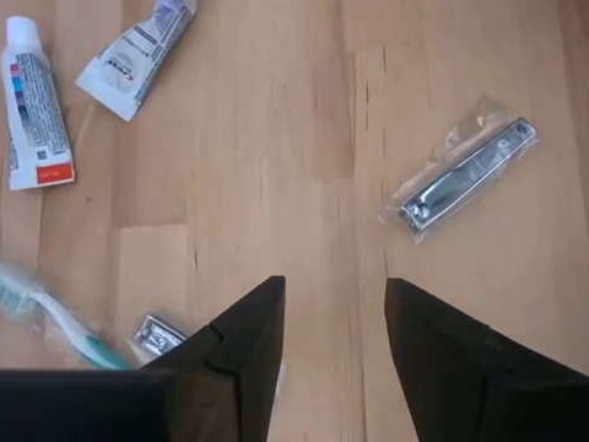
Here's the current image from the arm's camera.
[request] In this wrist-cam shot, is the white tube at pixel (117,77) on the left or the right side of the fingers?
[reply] left
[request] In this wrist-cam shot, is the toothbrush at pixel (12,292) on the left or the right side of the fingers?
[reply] left
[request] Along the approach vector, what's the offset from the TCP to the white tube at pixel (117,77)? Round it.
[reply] 15 centimeters
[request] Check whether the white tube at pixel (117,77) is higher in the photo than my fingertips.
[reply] yes
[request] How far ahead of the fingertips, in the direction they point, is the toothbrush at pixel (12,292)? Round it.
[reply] 9 centimeters
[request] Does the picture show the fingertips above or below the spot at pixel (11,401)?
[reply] above
